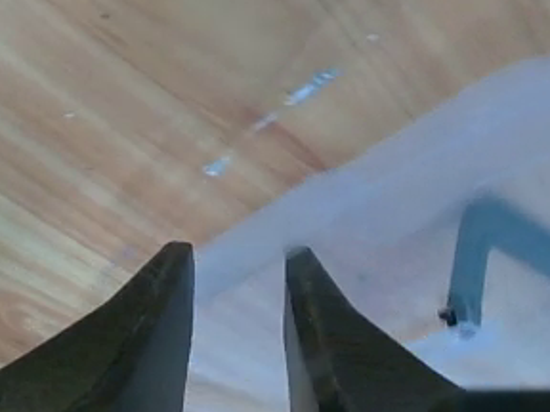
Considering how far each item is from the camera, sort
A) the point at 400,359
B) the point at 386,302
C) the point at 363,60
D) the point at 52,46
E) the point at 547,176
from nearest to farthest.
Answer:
the point at 400,359 → the point at 52,46 → the point at 363,60 → the point at 547,176 → the point at 386,302

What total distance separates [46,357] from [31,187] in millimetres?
100

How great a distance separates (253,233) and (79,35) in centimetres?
7.6

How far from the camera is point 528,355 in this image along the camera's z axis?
0.919ft

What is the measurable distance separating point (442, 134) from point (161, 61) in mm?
80

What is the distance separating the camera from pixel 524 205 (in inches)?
8.93

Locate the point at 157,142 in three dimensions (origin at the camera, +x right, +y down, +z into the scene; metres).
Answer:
(-0.029, -0.016, 0.182)

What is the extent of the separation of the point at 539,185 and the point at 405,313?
0.060 m

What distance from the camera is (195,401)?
252 mm

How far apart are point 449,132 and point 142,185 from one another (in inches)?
3.28

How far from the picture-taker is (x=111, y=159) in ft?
0.599

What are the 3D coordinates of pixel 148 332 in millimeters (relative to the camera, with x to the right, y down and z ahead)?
(-17, 17, 101)

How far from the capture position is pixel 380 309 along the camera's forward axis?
244 mm

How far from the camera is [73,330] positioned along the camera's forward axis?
100 mm

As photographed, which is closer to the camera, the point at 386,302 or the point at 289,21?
the point at 289,21

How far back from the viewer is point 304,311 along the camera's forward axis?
108mm

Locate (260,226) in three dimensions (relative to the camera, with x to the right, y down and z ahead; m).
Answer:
(-0.004, 0.005, 0.208)

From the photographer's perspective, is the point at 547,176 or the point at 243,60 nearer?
the point at 243,60

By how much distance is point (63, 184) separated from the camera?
0.604 feet

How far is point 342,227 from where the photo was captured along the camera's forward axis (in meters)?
0.216

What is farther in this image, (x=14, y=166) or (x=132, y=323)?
(x=14, y=166)

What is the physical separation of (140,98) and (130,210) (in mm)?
34

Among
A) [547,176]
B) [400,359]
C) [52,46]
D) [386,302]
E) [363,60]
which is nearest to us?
[400,359]
